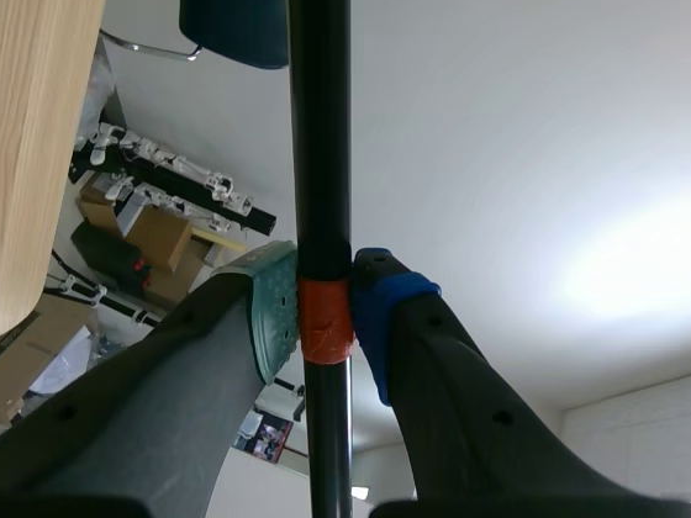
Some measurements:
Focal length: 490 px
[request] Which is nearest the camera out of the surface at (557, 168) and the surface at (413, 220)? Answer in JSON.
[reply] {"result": "surface at (557, 168)"}
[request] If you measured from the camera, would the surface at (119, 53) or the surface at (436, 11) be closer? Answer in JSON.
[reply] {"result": "surface at (436, 11)"}
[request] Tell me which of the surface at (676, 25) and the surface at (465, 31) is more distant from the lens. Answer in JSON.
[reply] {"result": "surface at (465, 31)"}
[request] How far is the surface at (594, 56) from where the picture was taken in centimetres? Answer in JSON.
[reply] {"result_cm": 104.2}
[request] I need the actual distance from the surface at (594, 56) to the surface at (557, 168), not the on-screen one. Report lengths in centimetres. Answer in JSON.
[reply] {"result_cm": 34.7}
